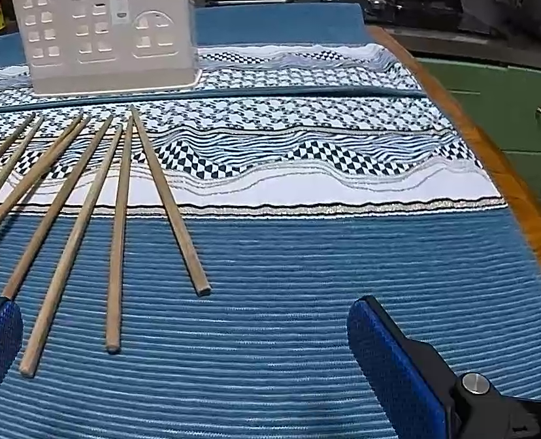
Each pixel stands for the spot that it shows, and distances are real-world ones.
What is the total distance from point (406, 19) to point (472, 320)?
77.9cm

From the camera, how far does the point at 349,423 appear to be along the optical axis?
15.6 centimetres

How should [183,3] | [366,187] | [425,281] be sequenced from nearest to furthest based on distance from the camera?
[425,281]
[366,187]
[183,3]

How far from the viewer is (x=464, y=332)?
7.50 inches

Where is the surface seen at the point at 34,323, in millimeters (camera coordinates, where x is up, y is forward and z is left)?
(-56, 175, 117)

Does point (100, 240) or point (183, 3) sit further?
point (183, 3)

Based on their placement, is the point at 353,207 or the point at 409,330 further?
the point at 353,207

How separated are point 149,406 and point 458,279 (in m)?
0.178

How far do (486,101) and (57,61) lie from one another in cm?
81.3

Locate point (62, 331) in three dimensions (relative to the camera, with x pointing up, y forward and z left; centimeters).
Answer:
(-6.0, 18.0, 10.3)

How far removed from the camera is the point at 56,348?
0.173m

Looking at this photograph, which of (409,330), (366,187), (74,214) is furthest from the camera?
(366,187)

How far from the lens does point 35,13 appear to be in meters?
0.318

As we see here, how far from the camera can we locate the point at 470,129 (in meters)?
0.357

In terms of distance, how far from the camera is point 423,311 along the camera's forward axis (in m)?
0.201

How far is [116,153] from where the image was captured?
0.994 feet

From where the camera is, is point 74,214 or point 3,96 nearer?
point 74,214

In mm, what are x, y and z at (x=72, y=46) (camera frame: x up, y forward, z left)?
(175, 342, 194)

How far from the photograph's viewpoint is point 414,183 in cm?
28.3

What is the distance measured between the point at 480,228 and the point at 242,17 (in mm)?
474

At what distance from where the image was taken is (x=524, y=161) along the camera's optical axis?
874mm

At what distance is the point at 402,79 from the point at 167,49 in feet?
0.809

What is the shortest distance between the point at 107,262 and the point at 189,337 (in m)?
0.071
